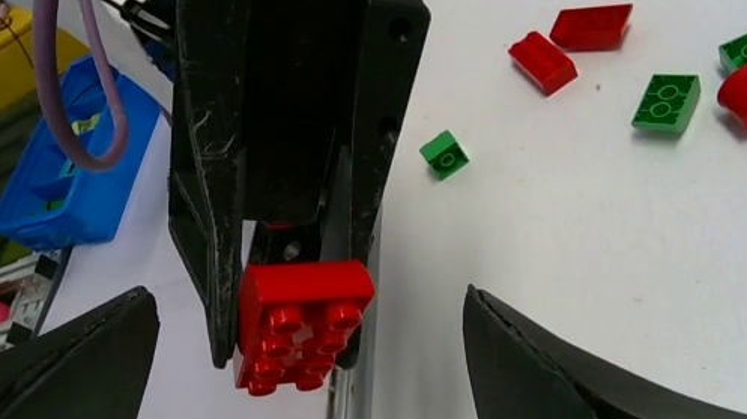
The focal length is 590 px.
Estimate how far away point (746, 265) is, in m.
0.367
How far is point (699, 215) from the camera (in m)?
0.398
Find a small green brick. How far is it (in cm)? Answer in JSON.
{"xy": [671, 98], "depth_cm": 43.0}
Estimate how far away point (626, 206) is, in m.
0.431
